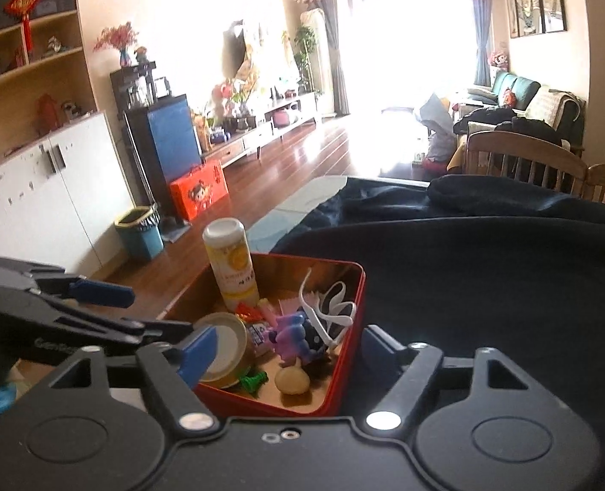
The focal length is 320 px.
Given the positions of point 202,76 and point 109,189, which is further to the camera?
point 202,76

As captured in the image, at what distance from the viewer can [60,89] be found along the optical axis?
1.452 meters

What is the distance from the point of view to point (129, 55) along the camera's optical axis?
6.052 feet

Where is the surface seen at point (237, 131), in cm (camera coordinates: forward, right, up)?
(304.0, -65.5, 115.8)

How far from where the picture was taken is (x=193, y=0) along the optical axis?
7.450 ft

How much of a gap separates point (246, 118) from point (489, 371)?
10.928 feet

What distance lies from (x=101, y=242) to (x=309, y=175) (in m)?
1.838

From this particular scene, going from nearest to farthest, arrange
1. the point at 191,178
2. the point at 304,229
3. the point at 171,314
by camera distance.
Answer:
1. the point at 171,314
2. the point at 304,229
3. the point at 191,178

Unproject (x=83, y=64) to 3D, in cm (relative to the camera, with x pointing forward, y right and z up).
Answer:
(141.3, -137.0, 117.3)

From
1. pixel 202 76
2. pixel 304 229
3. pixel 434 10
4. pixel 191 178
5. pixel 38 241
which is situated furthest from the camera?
pixel 434 10

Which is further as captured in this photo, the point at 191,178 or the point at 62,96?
the point at 191,178

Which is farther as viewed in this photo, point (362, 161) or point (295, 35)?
point (295, 35)

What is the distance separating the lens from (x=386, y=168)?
9.188ft

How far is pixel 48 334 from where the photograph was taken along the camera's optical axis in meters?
0.098

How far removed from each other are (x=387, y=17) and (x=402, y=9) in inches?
10.78

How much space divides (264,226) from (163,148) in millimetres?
1867

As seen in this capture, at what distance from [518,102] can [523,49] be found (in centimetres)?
109.3

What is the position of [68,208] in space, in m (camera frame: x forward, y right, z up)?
(1.480, -1.355, 0.229)

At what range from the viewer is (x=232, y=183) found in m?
2.843

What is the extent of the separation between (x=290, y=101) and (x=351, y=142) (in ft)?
3.089

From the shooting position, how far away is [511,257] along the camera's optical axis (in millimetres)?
382

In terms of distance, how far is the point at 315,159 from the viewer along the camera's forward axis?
3.189 metres

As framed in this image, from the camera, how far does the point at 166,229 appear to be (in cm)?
210.8
